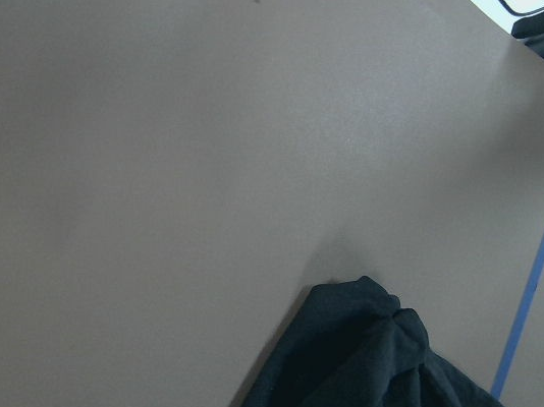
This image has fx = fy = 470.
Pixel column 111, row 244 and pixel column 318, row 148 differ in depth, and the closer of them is pixel column 111, row 244.
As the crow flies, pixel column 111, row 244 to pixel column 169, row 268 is 32 millimetres.
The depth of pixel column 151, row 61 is 257 millimetres.
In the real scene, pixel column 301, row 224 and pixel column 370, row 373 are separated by 90 millimetres, point to point.
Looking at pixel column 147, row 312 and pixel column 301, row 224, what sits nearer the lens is pixel column 147, row 312.
